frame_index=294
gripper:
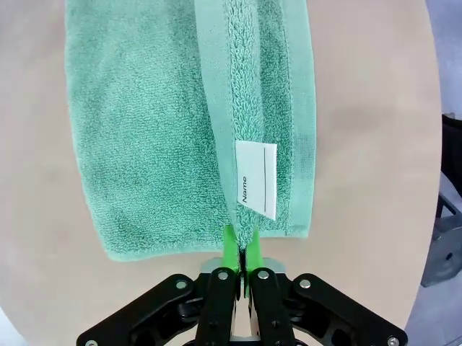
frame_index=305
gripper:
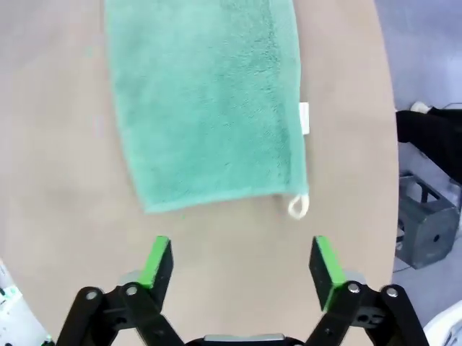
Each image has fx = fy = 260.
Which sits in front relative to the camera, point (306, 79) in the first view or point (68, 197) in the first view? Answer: Measured from the camera, the closer of point (306, 79) in the first view and point (68, 197) in the first view is point (306, 79) in the first view.
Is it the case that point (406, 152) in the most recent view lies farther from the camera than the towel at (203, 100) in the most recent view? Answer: yep
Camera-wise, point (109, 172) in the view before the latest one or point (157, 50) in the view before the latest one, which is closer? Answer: For point (109, 172) in the view before the latest one versus point (157, 50) in the view before the latest one, closer to the camera is point (157, 50) in the view before the latest one.
